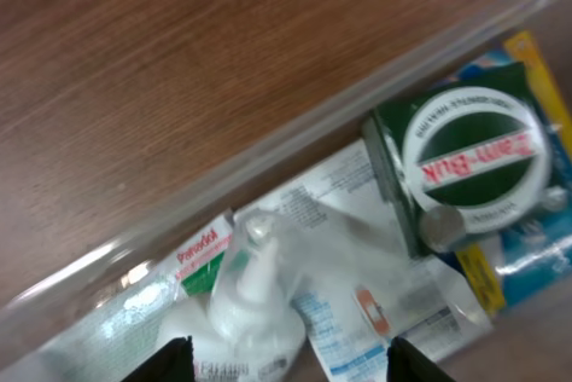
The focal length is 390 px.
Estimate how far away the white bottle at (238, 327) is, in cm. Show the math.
True span ≈ 5.3 cm
Edge pixels: (188, 299), (293, 358)
Span in the image = √((293 - 188)² + (358 - 299)²) = 120 px
Distance = focal length · true span / span in the image = 390 · 5.3 / 120 = 17.2 cm
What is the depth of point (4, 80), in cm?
21.7
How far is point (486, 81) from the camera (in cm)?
15.3
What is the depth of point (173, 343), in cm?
8.7
